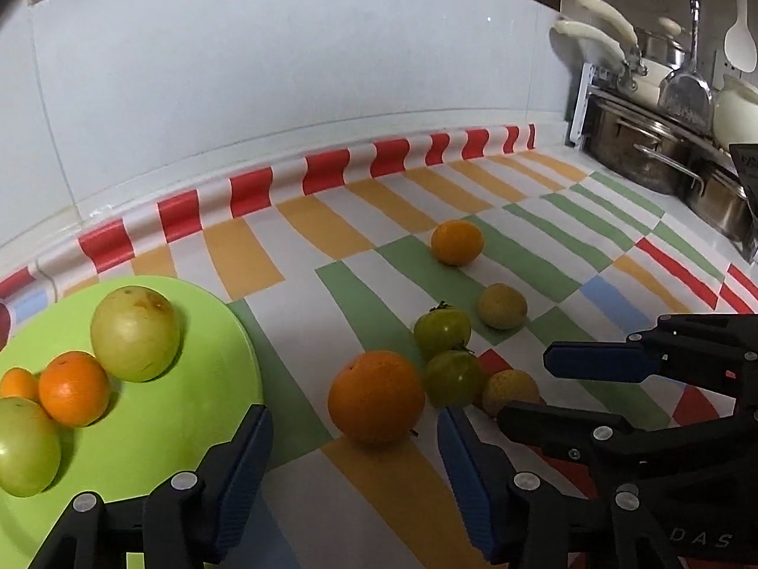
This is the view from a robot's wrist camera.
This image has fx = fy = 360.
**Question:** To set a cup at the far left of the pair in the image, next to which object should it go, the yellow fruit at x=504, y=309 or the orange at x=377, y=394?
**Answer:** the orange

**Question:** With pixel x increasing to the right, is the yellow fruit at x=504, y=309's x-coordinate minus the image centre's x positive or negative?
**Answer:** positive

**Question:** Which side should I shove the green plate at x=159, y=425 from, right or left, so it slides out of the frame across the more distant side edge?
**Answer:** left

